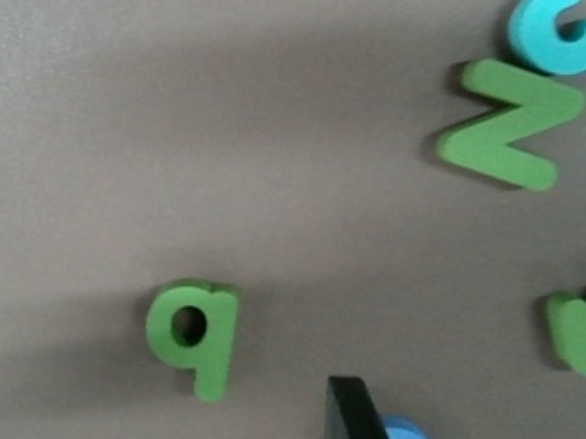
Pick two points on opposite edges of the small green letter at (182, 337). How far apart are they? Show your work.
Real size ≈ 2.4 cm
Opposite edges: (147, 332), (231, 345)
Size in pixels = √((231 − 147)² + (345 − 332)²) = 85 px
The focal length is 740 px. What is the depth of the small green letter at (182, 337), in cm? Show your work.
Distance from the camera = focal length × real size ÷ size in pixels = 740 × 2.4 ÷ 85 = 20.9 cm
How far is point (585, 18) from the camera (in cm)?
20.0
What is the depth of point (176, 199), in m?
0.207
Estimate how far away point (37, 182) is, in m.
0.206
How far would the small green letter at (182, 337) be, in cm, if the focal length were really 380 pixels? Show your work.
Distance from the camera = focal length × real size ÷ size in pixels = 380 × 2.4 ÷ 85 = 10.7 cm
